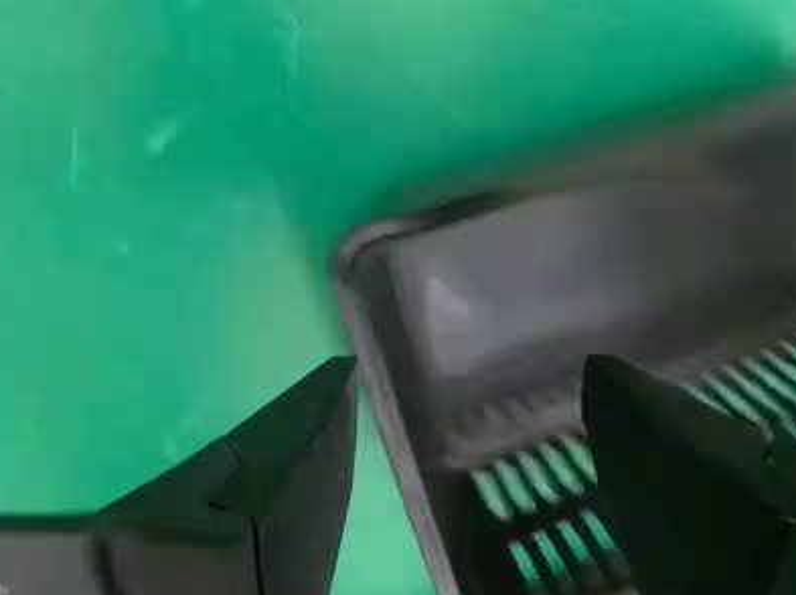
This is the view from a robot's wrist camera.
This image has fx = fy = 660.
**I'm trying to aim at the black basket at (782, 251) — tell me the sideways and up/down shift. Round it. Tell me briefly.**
Adjust 9 centimetres to the right and 0 centimetres up.

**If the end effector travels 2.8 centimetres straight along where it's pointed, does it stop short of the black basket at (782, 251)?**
yes

